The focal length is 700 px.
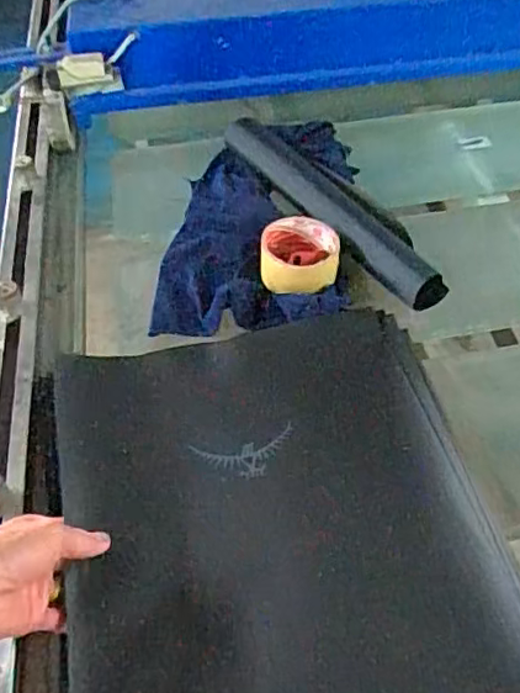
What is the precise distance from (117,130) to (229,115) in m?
0.158

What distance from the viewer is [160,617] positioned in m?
0.526

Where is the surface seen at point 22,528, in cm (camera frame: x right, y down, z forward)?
(-15.3, 11.7, 46.0)

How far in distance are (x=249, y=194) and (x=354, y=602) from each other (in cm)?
49.0

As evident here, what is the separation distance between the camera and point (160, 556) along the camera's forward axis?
0.555 metres

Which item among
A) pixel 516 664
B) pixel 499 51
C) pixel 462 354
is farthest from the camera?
pixel 499 51

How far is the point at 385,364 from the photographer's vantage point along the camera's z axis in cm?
63.0

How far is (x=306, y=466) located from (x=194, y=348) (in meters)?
0.173

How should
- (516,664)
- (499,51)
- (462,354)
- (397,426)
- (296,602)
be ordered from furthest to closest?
1. (499,51)
2. (462,354)
3. (397,426)
4. (296,602)
5. (516,664)

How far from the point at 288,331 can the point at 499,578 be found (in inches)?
11.88

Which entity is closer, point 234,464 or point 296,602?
point 296,602

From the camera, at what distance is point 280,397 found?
2.076ft

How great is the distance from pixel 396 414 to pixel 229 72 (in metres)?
0.552

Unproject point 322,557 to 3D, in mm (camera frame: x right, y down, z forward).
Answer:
(49, 164, 539)

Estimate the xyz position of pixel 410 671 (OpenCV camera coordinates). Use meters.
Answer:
(0.105, 0.226, 0.481)

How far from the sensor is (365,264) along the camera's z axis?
0.716m

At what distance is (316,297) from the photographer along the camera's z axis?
2.292 feet

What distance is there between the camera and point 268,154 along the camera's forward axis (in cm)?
89.1

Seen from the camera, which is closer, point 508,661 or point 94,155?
point 508,661

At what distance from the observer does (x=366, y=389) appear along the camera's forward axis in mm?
616

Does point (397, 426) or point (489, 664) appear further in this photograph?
point (397, 426)

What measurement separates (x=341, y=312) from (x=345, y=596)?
275 millimetres

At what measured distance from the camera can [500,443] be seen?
605 mm
